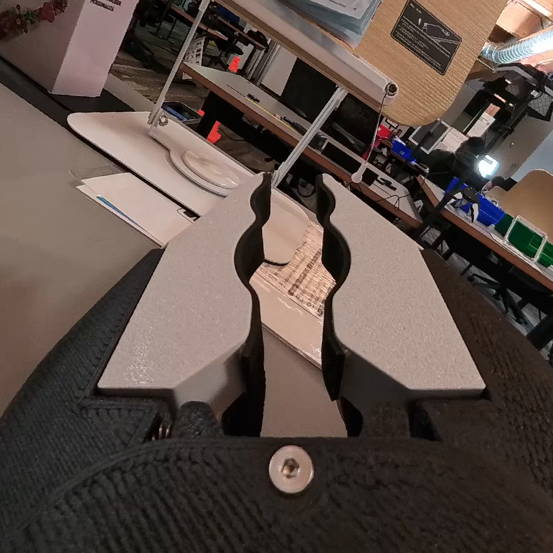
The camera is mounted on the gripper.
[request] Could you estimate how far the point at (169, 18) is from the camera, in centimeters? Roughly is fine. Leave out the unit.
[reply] 385
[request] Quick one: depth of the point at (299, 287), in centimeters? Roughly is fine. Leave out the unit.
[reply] 31
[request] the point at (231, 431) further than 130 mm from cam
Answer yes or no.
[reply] yes
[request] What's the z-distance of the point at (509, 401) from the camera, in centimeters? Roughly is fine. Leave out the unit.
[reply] 6
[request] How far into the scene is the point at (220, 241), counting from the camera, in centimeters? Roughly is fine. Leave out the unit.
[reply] 10
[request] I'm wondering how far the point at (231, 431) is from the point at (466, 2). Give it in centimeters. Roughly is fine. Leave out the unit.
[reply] 40
